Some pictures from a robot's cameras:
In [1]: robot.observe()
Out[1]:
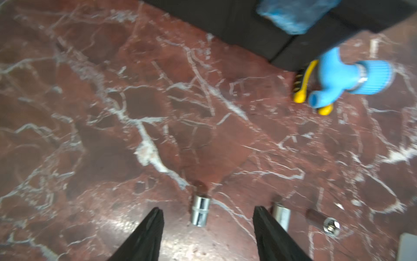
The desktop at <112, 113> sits 0.16 m from the camera.
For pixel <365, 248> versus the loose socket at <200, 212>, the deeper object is pixel <365, 248>.
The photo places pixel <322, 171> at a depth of 0.19 m.
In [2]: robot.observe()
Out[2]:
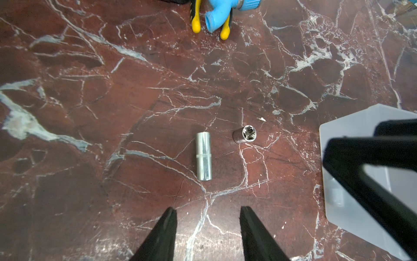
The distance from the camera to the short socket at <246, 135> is 0.16 m.
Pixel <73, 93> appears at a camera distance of 0.14 m.
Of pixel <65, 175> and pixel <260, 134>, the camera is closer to pixel <65, 175>.
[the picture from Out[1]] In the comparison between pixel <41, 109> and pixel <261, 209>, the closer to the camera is pixel <261, 209>.
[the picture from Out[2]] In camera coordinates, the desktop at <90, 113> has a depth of 0.14 m.
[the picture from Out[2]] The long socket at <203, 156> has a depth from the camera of 0.15 m.
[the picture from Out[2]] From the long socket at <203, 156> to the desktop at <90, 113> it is 0.12 m.
